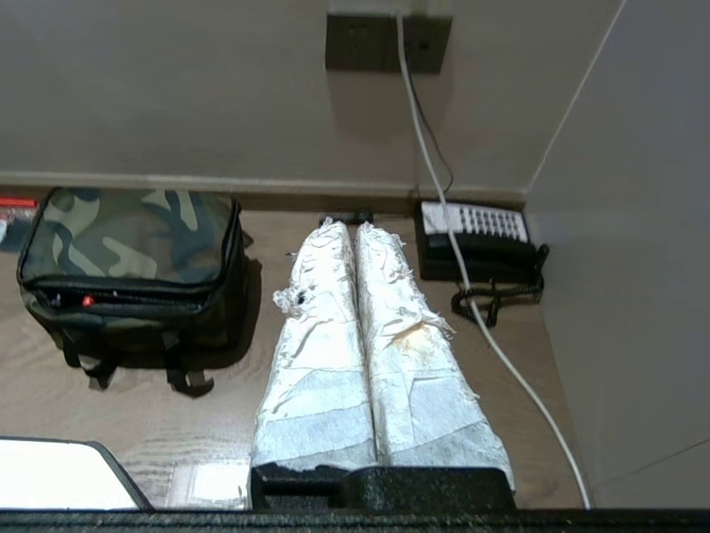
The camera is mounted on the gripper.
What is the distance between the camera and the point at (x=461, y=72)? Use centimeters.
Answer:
75.6 centimeters.
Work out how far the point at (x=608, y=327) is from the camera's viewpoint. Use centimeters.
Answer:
68.8 centimeters.
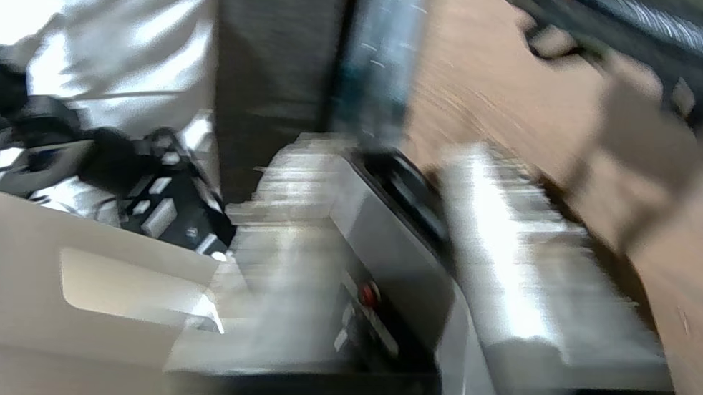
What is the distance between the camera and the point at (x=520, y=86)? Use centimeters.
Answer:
61.3 centimeters.
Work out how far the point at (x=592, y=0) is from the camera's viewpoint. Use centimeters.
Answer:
36.2 centimeters.
